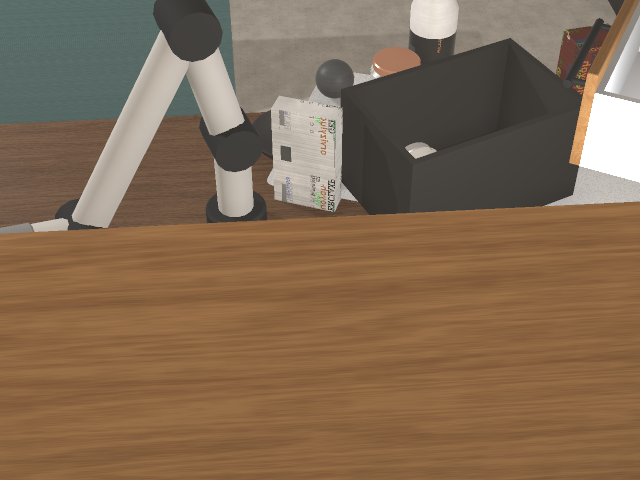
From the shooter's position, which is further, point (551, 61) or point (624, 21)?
point (551, 61)

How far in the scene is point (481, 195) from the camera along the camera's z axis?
1480 mm

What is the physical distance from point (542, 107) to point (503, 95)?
0.101 meters

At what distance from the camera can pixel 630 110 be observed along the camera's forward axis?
112.9 centimetres

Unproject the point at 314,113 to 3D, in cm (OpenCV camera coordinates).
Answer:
(-0.8, -17.8, 145.6)

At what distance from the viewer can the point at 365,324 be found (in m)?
0.959

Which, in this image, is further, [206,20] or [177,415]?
[206,20]

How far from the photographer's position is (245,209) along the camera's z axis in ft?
4.906

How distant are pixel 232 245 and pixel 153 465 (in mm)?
324

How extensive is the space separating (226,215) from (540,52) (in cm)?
226.0

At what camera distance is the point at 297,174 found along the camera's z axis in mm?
1531

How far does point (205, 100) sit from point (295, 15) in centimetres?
240.4

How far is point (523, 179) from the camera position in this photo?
1504mm

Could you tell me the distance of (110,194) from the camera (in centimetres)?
139.7

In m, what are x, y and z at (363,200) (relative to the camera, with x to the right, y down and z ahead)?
(0.066, -0.060, 1.557)

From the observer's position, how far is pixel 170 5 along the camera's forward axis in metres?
1.268

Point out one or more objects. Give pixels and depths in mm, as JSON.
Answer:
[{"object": "ball", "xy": [334, 77], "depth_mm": 1730}]

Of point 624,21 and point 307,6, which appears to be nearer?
point 624,21
